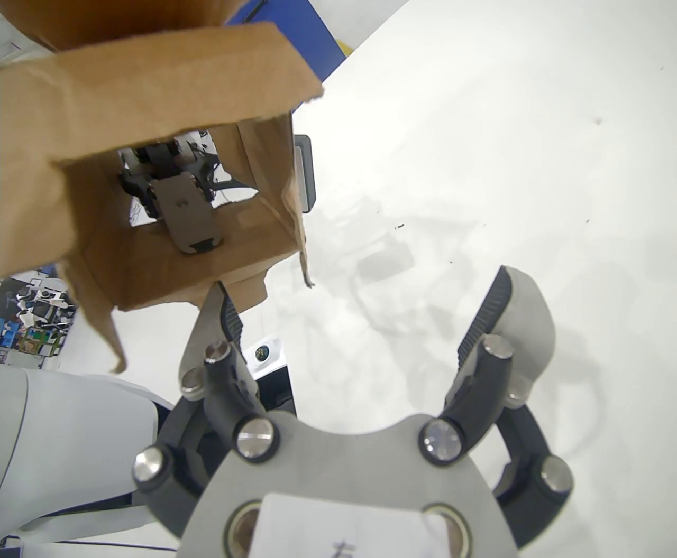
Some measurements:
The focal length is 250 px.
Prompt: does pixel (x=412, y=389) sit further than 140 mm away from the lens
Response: Yes.

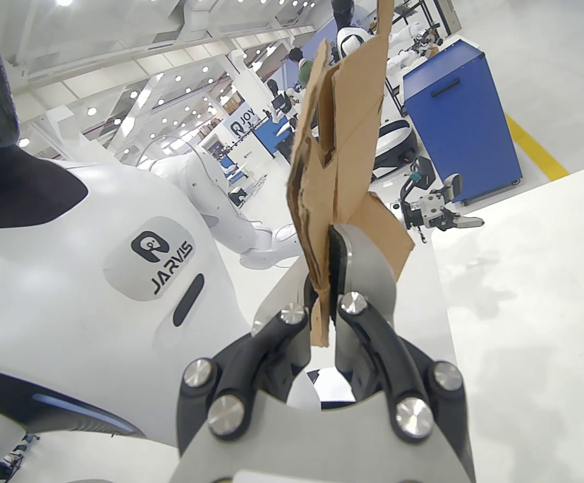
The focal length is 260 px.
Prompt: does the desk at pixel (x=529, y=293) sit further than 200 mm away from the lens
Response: Yes.

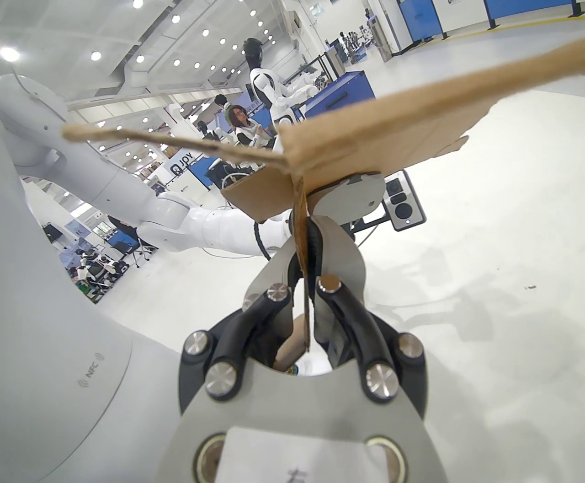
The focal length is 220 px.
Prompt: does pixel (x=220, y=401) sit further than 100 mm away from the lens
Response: No.

